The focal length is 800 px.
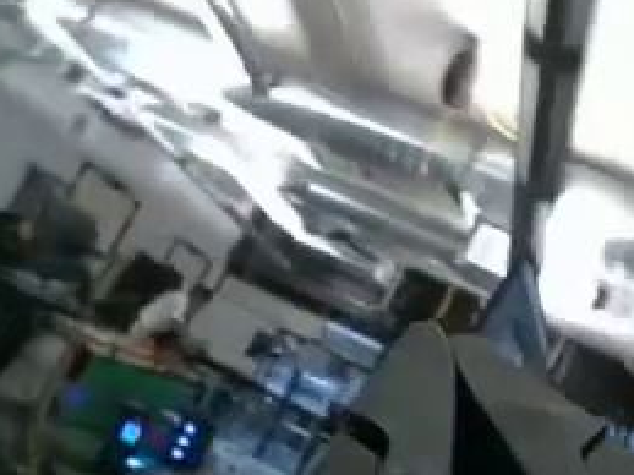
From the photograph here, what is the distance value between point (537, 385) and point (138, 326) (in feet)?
16.286

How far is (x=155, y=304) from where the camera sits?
16.174 ft

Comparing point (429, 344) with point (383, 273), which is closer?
point (429, 344)

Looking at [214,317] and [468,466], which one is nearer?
[468,466]

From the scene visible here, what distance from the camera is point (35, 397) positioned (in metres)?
4.763

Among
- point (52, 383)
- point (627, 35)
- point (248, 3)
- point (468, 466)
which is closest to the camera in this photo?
point (468, 466)

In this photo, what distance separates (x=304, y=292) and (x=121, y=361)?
1.174 m

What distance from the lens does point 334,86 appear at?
435.8 cm

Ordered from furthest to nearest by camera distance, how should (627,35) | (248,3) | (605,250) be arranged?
(605,250) > (248,3) > (627,35)

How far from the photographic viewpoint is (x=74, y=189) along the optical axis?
16.266 ft

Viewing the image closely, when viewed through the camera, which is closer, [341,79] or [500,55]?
[500,55]

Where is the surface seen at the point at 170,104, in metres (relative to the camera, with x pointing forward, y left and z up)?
(5.038, 0.906, 0.833)

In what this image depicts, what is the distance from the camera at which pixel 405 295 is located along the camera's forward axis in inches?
195.30

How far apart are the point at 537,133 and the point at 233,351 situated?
2683 mm

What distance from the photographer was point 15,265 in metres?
4.503

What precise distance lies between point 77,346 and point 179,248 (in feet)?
2.731

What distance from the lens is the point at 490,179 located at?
171.96 inches

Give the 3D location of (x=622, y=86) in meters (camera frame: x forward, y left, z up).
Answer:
(3.105, -1.234, 0.606)

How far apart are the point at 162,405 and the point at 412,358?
16.296 feet

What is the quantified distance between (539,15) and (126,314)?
3348 mm

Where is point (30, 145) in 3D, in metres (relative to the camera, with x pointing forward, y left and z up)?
(4.955, 1.730, 0.559)

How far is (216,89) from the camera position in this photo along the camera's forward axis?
4.809 m

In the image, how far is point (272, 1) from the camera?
12.658 feet
